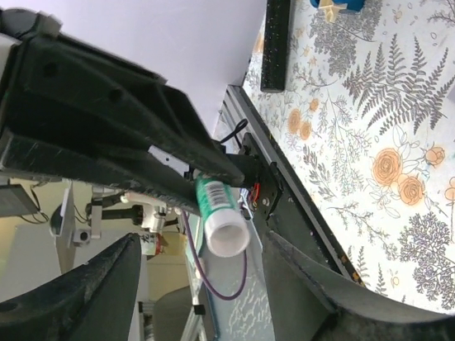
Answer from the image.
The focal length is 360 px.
Input: Could you estimate how far the glue stick is from the fingertips of the gripper?
Output: I'd put it at 1.8 centimeters.
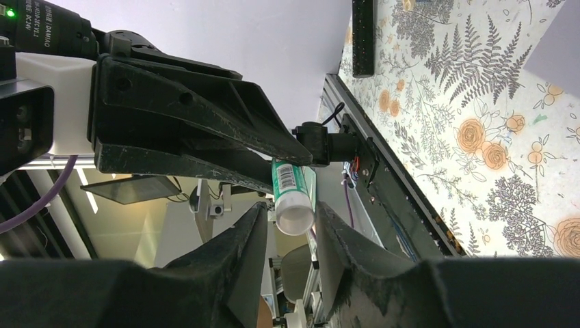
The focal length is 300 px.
Input: Could you estimate how far the glue stick is from the fingertips of the gripper?
Output: I'd put it at 0.5 centimeters.
